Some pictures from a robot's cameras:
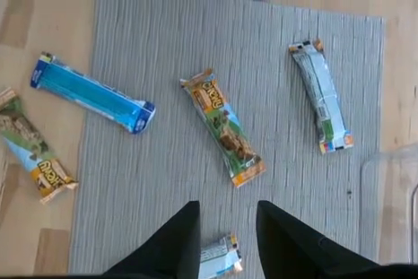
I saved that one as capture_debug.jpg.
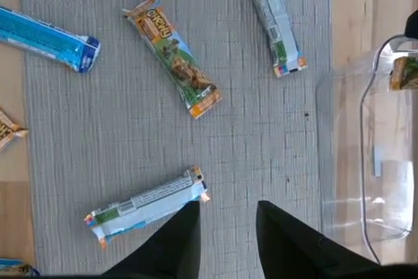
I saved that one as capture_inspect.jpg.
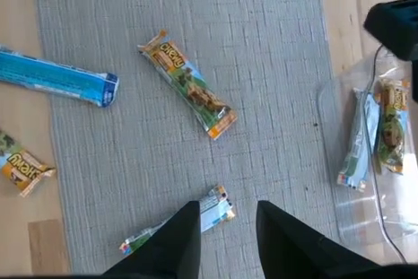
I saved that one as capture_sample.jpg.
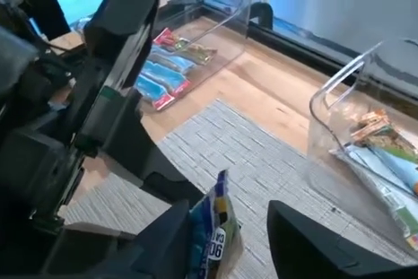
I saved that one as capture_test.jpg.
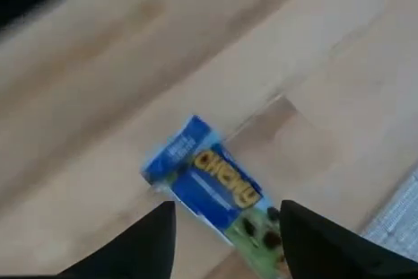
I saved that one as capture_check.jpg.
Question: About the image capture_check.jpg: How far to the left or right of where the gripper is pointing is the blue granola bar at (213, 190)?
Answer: 0.5 cm left

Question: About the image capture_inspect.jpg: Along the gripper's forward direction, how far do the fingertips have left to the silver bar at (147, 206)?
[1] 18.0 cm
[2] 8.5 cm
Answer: 1

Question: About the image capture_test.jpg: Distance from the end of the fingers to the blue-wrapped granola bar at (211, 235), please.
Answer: 1.7 cm

